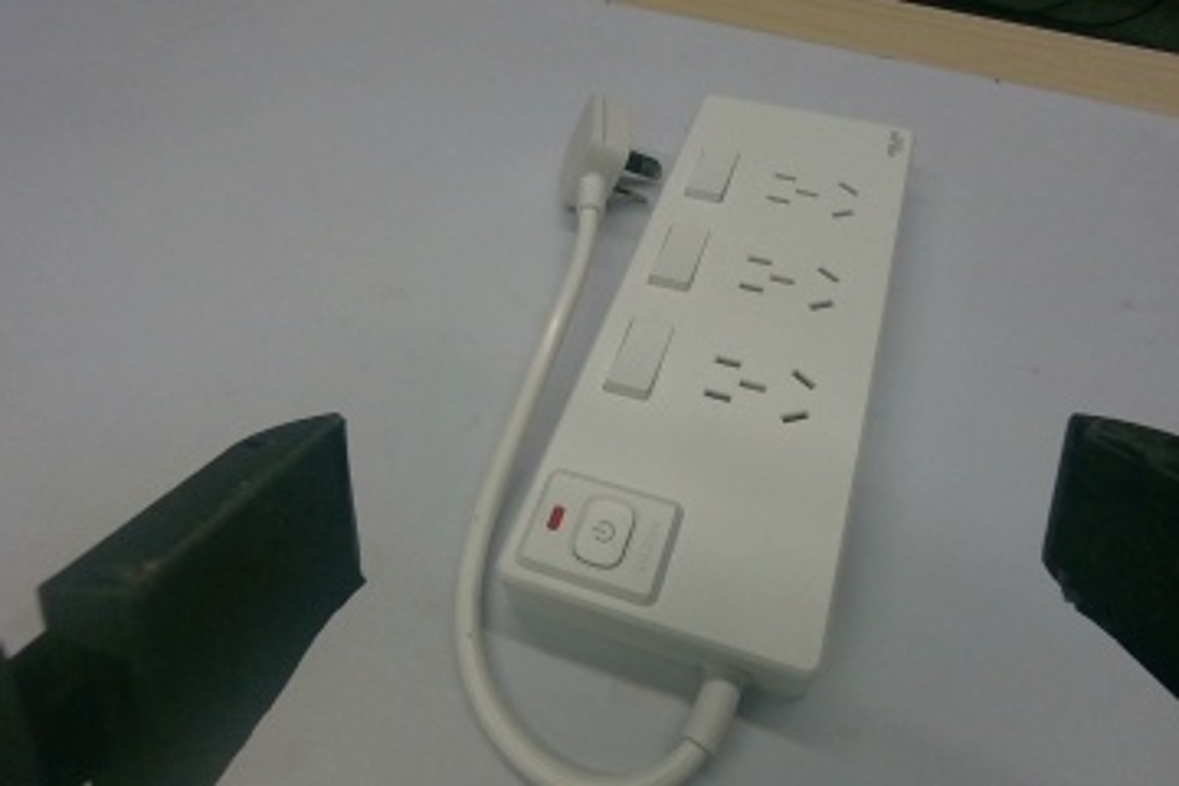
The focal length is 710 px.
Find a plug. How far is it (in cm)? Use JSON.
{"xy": [614, 149], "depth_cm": 26.5}
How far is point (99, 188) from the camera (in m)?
0.308
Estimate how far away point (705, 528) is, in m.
0.190
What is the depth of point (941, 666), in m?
0.193
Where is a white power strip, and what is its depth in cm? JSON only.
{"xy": [741, 378], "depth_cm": 21.6}
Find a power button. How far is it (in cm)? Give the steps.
Location: (597, 538)
Edges: (594, 563), (615, 501)
Apparent size = √((615 − 594)² + (563 − 501)²) = 65 px
True size ≈ 1.7 cm
Distance from the camera = focal length × true size ÷ apparent size = 710 × 1.7 ÷ 65 = 18.6 cm
